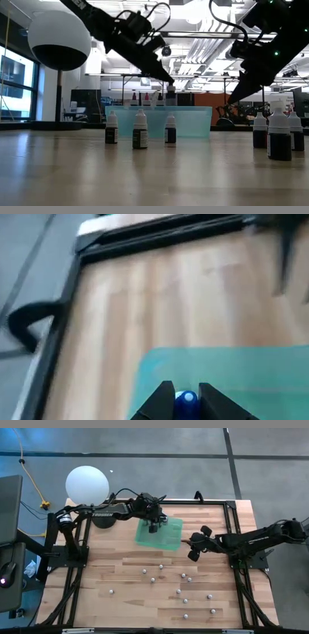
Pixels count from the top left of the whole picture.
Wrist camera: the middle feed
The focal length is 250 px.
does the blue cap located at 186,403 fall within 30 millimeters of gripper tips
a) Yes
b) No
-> a)
